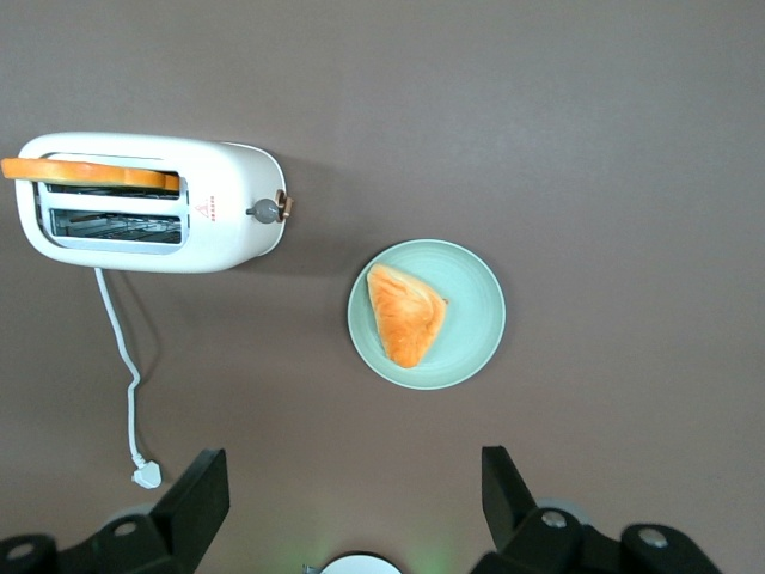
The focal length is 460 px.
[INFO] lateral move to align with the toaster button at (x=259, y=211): 4.5 inches to the left.
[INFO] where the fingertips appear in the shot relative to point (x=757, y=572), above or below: Above.
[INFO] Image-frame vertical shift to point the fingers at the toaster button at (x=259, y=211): Up.
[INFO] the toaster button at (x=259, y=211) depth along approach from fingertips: 11.9 inches.
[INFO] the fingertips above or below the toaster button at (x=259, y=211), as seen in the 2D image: Below.
